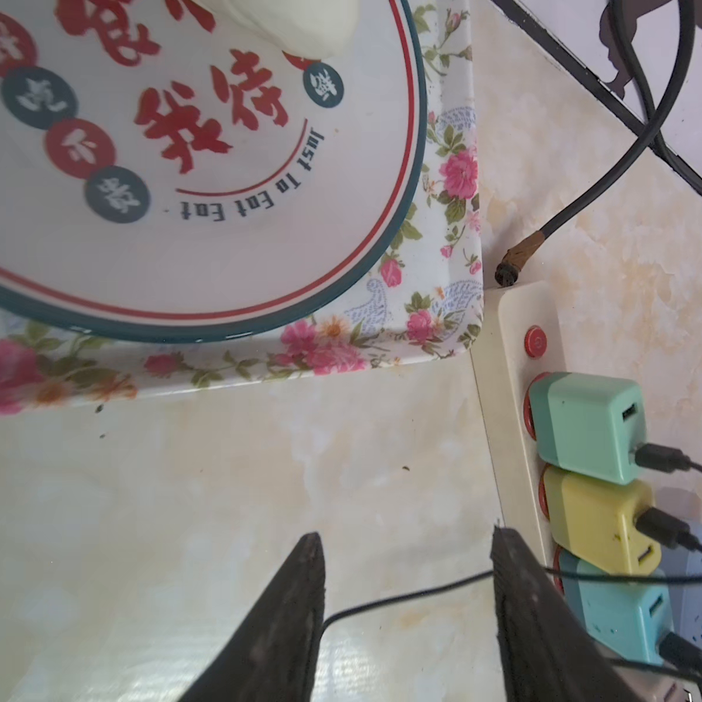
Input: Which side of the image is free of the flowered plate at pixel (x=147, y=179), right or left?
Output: Right.
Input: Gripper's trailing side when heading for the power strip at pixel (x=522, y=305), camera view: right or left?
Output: Left.
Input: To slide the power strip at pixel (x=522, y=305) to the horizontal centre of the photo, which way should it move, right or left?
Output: Left.
